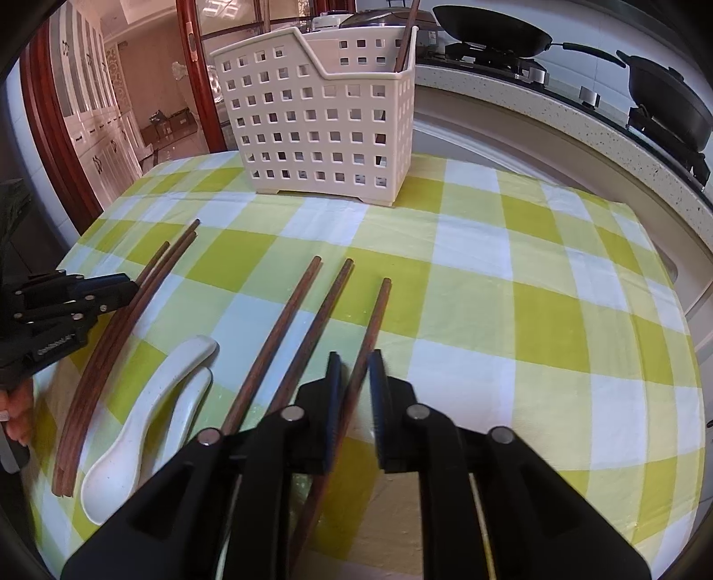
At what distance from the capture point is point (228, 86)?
0.155 meters

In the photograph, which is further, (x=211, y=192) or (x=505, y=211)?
(x=211, y=192)

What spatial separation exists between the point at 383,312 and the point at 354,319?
1.6cm

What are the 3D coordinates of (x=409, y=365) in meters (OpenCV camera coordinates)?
(0.027, 0.035, 0.130)

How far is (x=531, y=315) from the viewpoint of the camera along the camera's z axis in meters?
0.141

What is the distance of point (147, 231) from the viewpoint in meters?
0.231

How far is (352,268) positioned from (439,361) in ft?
0.256

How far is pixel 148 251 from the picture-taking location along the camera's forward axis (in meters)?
0.207

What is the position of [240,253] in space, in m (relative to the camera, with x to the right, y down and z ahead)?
(-0.084, -0.030, 0.190)

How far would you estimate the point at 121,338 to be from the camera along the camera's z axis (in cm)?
14.7

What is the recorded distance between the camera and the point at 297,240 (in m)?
0.193

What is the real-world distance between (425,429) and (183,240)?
23.6 cm

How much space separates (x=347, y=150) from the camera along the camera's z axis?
0.182 meters

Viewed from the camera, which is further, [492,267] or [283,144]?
[283,144]

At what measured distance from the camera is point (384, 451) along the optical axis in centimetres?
6.6

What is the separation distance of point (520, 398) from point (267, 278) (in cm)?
16.3

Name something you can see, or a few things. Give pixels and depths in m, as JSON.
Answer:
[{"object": "basket", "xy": [321, 120], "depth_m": 0.167}]

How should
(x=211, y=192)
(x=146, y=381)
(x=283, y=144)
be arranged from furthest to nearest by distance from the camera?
(x=211, y=192) → (x=283, y=144) → (x=146, y=381)
